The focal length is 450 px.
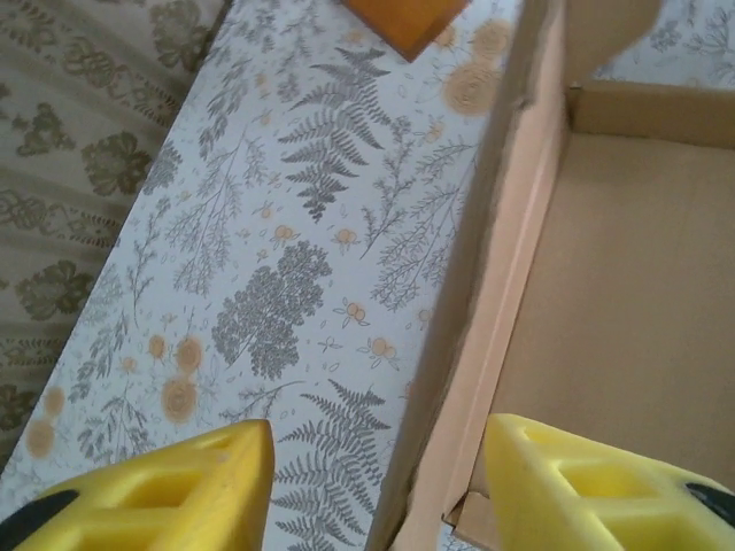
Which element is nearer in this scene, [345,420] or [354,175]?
[345,420]

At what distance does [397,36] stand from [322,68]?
7.8 centimetres

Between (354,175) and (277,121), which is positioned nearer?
(354,175)

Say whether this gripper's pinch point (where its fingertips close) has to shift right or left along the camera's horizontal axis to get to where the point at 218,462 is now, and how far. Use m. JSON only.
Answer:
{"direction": "left", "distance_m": 0.027}

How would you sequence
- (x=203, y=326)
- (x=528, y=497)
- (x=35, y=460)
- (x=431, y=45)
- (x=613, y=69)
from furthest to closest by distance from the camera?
(x=35, y=460) > (x=203, y=326) > (x=431, y=45) > (x=613, y=69) > (x=528, y=497)

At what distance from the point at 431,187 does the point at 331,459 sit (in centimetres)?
22.7

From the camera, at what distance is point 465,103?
13.78 inches

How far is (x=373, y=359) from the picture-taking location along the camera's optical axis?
13.69 inches

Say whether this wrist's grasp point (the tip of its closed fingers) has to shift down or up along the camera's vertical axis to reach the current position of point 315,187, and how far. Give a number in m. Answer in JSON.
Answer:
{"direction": "up", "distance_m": 0.110}

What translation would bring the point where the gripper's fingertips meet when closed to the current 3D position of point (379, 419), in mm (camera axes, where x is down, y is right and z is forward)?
(75, 4, 246)

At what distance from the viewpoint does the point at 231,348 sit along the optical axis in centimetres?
39.2

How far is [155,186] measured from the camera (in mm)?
447

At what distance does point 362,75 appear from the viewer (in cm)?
38.4

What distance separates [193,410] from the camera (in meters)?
0.397

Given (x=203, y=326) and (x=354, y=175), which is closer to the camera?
(x=354, y=175)

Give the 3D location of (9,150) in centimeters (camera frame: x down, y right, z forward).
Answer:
(-10.2, -29.3, 35.9)

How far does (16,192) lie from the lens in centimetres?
37.6

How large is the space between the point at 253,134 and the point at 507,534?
0.402 m

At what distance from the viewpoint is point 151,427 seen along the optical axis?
0.410 m

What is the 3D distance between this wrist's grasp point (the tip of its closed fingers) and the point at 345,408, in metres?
0.267

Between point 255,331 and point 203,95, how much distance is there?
0.242 m

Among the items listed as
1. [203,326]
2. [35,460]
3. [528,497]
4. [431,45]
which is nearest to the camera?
[528,497]

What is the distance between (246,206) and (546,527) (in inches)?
15.11

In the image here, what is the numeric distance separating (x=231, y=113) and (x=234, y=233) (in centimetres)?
12.0

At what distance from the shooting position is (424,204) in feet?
1.150

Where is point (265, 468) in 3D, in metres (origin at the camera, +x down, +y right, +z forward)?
(0.039, -0.021, 0.089)

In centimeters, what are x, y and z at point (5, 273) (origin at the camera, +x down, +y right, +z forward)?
(-0.2, -33.0, 39.8)
